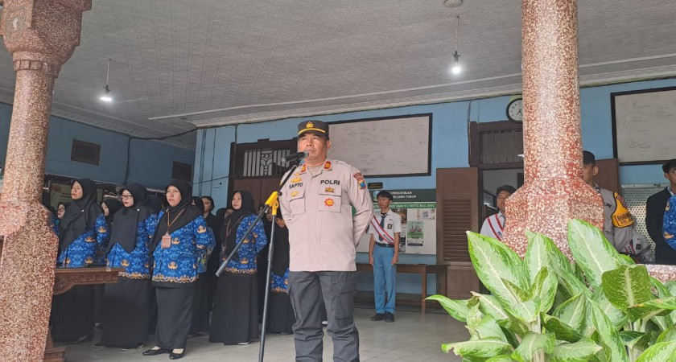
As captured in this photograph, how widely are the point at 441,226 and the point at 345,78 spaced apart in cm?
244

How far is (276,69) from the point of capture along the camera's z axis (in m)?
6.56

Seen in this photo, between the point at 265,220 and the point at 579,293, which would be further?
the point at 265,220

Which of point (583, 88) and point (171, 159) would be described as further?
point (171, 159)

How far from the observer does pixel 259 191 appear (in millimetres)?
8734

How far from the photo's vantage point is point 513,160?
6906mm

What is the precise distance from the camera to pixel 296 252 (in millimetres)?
2797

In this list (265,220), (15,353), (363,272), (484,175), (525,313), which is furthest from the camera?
(484,175)

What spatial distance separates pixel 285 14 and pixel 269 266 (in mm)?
3203

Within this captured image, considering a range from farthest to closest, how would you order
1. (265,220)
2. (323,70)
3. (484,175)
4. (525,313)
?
(484,175) → (323,70) → (265,220) → (525,313)

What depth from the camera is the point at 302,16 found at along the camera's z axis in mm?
5074

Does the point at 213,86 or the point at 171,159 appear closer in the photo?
the point at 213,86

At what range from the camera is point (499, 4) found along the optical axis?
4.71 metres

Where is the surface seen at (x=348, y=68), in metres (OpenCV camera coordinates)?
(0.13, -1.41, 6.46)

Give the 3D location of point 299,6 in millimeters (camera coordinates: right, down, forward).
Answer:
(-363, -1654, 4875)

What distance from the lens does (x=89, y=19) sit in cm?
527

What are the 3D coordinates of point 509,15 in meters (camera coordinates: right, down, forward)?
(1.64, -1.58, 4.91)

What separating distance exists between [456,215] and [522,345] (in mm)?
6414

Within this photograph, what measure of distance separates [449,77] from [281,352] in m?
4.15

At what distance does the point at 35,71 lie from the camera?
3.33m

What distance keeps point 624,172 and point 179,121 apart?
726 centimetres

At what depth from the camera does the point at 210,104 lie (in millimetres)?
8297

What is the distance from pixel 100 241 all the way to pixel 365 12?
3.25 meters
